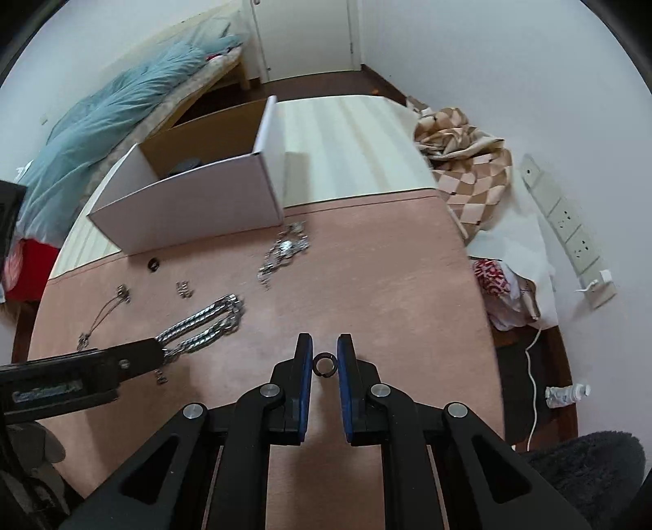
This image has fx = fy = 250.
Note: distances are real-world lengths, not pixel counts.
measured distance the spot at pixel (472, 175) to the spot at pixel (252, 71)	2.211 m
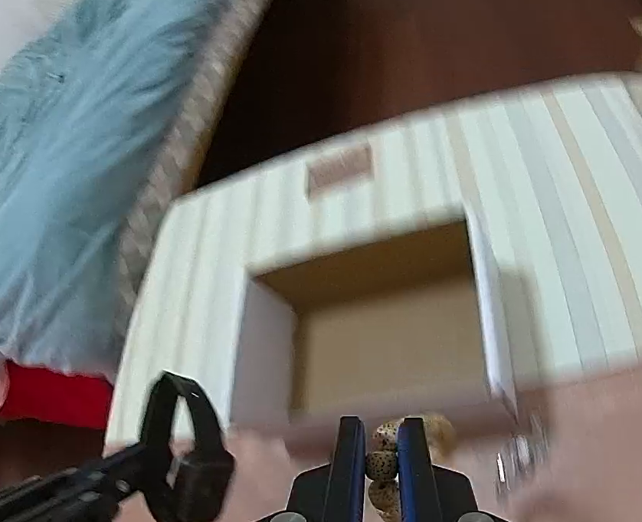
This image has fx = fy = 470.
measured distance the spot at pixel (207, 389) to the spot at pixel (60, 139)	0.545 m
